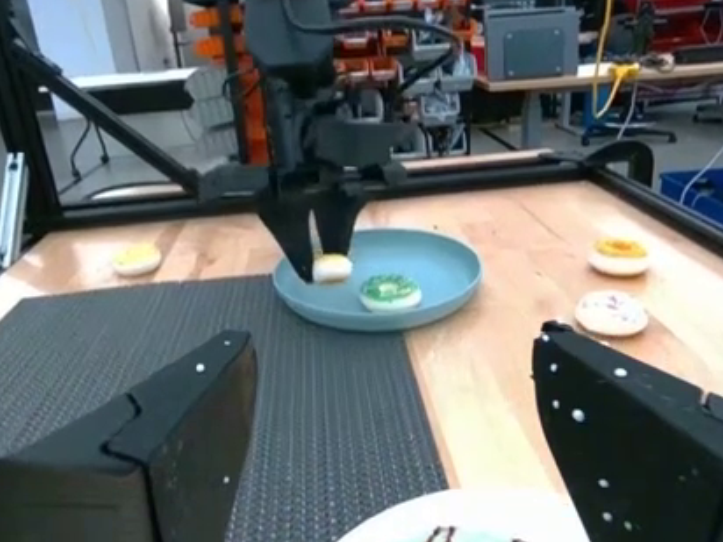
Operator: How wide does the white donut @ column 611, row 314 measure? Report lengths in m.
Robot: Looks like 0.05 metres.
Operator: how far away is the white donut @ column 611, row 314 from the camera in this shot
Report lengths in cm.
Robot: Roughly 41 centimetres.
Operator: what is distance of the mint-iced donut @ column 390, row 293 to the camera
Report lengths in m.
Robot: About 0.47 metres from the camera.
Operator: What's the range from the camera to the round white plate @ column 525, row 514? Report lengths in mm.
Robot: 249 millimetres or so.
